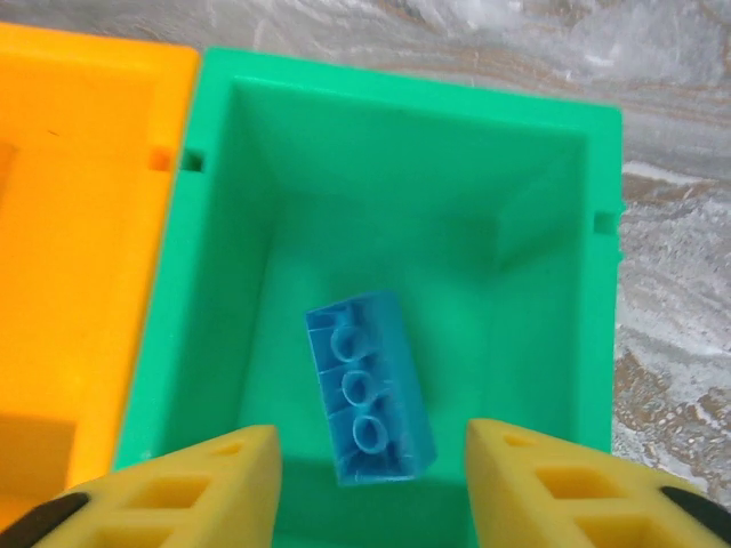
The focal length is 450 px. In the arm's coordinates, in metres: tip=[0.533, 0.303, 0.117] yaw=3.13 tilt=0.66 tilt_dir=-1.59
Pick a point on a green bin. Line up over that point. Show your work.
Green bin: at (400, 80)
Where the gripper would land: (370, 415)
Error right in the image: about 0.010 m
Error up in the image: about 0.094 m
Image right, in the arm's axes = (cos(yaw), sin(yaw)) = (cos(3.13), sin(3.13)) = (-1.000, 0.012)
Image up, in the arm's axes = (-sin(yaw), cos(yaw)) = (-0.012, -1.000)
Move = error right * image right + error up * image up = 0.010 * (-1.000, 0.012) + 0.094 * (-0.012, -1.000) = (-0.011, -0.094) m
Target = tip + move = (0.533, 0.303) + (-0.011, -0.094) = (0.522, 0.209) m
Length of the move = sqrt((-0.011)^2 + (-0.094)^2) = 0.095 m
Lined up to begin with (within 0.02 m)? 0.095 >= 0.02, so no
